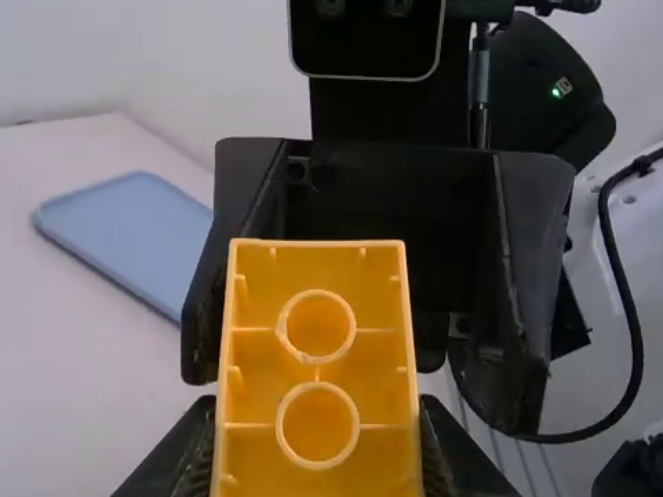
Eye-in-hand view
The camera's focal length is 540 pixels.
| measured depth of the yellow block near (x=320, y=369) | 9.0 cm |
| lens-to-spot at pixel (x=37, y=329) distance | 41.3 cm |
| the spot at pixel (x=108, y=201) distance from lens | 62.6 cm |
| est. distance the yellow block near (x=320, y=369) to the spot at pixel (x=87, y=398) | 35.8 cm |
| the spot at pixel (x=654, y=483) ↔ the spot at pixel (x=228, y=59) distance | 76.2 cm |
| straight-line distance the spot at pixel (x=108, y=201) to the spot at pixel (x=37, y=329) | 24.7 cm |
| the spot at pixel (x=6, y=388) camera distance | 35.4 cm |
